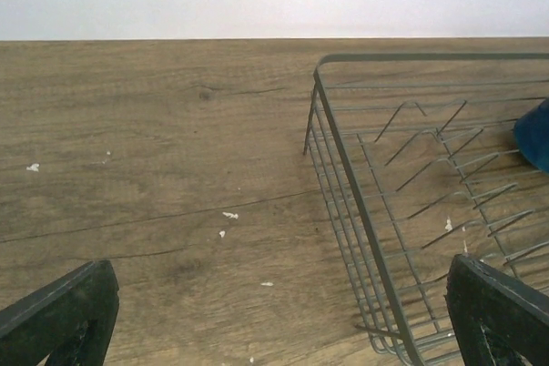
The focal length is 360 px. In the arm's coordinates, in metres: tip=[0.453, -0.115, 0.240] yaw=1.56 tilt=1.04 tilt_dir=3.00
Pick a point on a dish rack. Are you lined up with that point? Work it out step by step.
Dish rack: pixel (426, 179)
Spot straight below the gripper: (221, 350)
Gap right in the image ≈ 0.218 m
Gap up in the image ≈ 0.172 m
Image right, in the arm's axes = (cos(yaw), sin(yaw)) = (cos(1.56), sin(1.56)) = (0.011, 1.000)
Image up, in the arm's axes = (-sin(yaw), cos(yaw)) = (-1.000, 0.011)
Move = gap right · image right + gap up · image up = 0.218 · (0.011, 1.000) + 0.172 · (-1.000, 0.011) = (-0.170, 0.220) m
New position = tip + move = (0.453, -0.115) + (-0.170, 0.220) = (0.283, 0.105) m
Distance to move = √((-0.170)² + 0.220²) = 0.278 m
Lined up (within 0.02 m)? 0.278 ≥ 0.02, so no
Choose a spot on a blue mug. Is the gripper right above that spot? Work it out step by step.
Blue mug: pixel (540, 131)
Spot straight below the gripper: (221, 350)
Gap right in the image ≈ 0.338 m
Gap up in the image ≈ 0.216 m
Image right, in the arm's axes = (cos(yaw), sin(yaw)) = (cos(1.56), sin(1.56)) = (0.011, 1.000)
Image up, in the arm's axes = (-sin(yaw), cos(yaw)) = (-1.000, 0.011)
Move = gap right · image right + gap up · image up = 0.338 · (0.011, 1.000) + 0.216 · (-1.000, 0.011) = (-0.212, 0.340) m
New position = tip + move = (0.453, -0.115) + (-0.212, 0.340) = (0.241, 0.225) m
Distance to move = √((-0.212)² + 0.340²) = 0.401 m
Lined up (within 0.02 m)? 0.401 ≥ 0.02, so no
